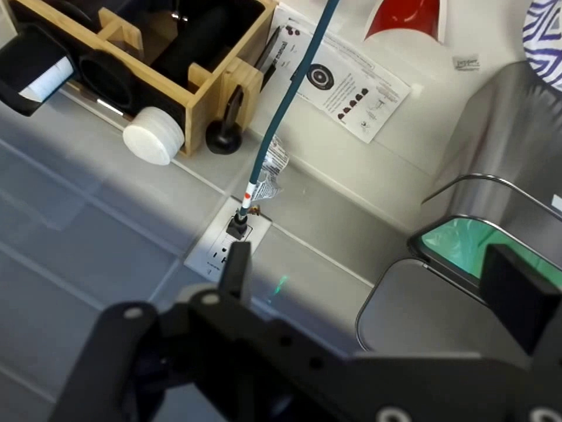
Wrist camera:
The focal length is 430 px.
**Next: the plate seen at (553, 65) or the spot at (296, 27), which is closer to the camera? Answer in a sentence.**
Comparing the plate seen at (553, 65) and the spot at (296, 27), the smaller distance from the camera belongs to the plate seen at (553, 65).

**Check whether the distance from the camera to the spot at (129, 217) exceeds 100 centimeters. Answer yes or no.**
no

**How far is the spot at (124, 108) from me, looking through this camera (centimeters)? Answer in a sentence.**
The distance between the lens and the spot at (124, 108) is 55.3 centimeters.

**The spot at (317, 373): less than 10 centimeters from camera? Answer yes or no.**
yes

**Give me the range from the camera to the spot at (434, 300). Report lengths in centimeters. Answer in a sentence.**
The z-distance from the camera to the spot at (434, 300) is 43.9 centimeters.

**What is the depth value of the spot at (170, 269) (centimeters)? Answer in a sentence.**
The camera is separated from the spot at (170, 269) by 56.1 centimeters.

